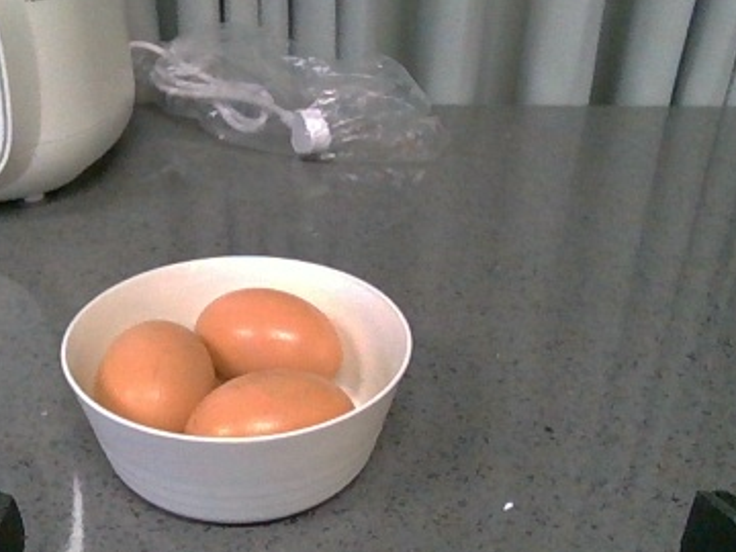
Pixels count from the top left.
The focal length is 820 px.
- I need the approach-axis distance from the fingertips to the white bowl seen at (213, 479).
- About 11.1 cm, forward only.
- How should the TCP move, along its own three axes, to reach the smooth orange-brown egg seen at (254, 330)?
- Go 1.5 cm left, 7.9 cm down and 18.2 cm forward.
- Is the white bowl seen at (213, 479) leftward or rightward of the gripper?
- Left, judging by the image.
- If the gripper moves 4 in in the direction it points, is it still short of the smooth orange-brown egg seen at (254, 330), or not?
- yes
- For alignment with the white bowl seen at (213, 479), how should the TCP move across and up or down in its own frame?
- To line the gripper up with the white bowl seen at (213, 479) in its own frame, it should move 2.6 cm left and 8.9 cm down.
